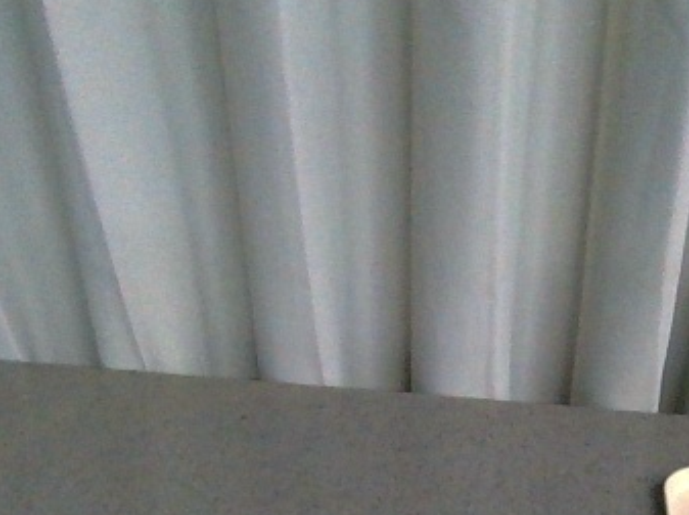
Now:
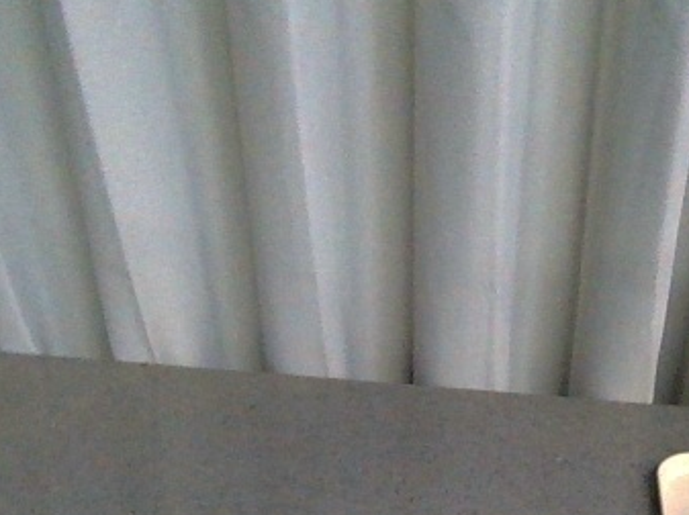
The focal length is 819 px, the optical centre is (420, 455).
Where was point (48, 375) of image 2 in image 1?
[34, 383]
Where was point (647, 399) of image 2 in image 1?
[652, 407]
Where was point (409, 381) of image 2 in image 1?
[407, 388]
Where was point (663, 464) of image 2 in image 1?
[670, 479]
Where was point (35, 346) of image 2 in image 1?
[21, 352]
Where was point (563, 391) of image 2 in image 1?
[565, 397]
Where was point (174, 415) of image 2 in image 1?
[164, 427]
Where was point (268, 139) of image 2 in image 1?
[259, 141]
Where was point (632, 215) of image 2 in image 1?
[638, 219]
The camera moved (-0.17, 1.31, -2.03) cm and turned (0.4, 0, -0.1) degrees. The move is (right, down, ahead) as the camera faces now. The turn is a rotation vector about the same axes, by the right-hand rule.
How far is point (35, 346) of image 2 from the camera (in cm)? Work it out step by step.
Same point in image 1: (21, 352)
Lens distortion: small
Without the rotation = (21, 352) rotated by (-0.4, 0, 0.1) degrees = (22, 357)
Disparity in x = 22 − 35 = -13 px
Pixels from centre = 22 − 420 = -398 px
Depth = (focal length × move right − pixels from centre × move ahead) ÷ disparity = (819 × (-0.17) − (-398) × (-2.03)) ÷ (-13) = (-139.23 − 807.94) ÷ (-13) = -947.17 ÷ (-13) = 72.9 cm
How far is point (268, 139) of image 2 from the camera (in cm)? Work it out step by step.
Same point in image 1: (259, 141)
Lens distortion: small
Without the rotation = (259, 141) rotated by (-0.4, 0, 0.1) degrees = (260, 147)
Disparity in x = 260 − 268 = -8 px, too small to triangulate
Depth by eye ≈ 58.5 cm
